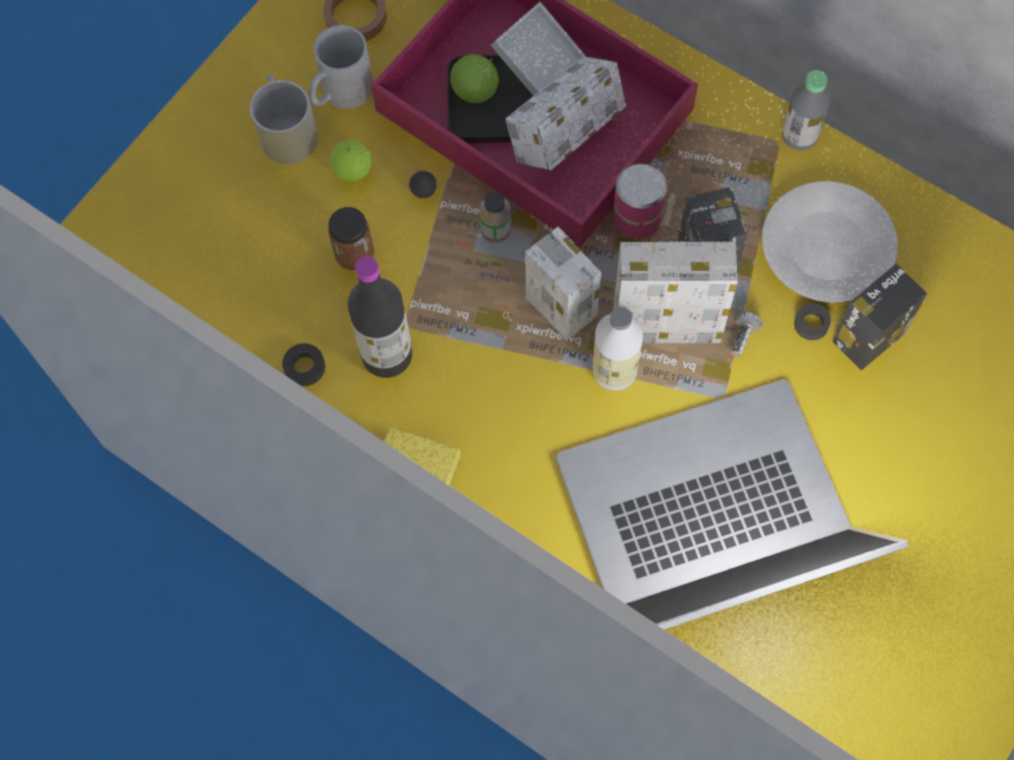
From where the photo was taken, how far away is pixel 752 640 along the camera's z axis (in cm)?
217.6

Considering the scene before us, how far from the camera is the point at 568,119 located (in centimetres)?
235.4

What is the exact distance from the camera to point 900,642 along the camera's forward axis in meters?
2.172

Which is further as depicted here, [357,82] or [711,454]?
[357,82]

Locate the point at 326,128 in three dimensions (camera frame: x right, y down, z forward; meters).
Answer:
(-0.283, -0.395, 2.483)

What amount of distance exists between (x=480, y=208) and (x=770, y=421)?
52.8 centimetres

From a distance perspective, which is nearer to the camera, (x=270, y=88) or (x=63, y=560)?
(x=270, y=88)

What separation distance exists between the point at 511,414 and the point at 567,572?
712mm

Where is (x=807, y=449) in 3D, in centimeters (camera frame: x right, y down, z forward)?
(42.9, 10.0, 226.3)

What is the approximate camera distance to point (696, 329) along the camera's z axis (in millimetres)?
2290

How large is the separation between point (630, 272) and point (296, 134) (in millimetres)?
587

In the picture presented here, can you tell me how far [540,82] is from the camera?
246.2cm

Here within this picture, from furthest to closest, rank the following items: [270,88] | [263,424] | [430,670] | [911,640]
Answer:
1. [430,670]
2. [270,88]
3. [911,640]
4. [263,424]

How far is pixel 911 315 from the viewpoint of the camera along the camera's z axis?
224.8 centimetres

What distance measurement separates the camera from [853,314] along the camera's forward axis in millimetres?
2218

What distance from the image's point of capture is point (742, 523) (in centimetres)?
222.4

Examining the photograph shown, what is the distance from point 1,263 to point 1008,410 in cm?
141.9

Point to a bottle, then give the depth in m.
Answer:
(617, 349), 2.183 m
